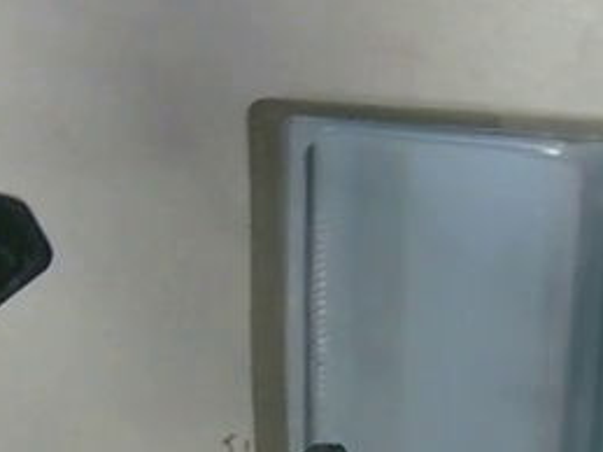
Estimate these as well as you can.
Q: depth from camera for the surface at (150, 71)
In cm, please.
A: 25.3 cm
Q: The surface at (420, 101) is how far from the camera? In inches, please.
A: 8.5 in
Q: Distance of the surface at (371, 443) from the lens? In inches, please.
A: 8.8 in
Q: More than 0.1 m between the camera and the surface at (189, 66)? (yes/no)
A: yes
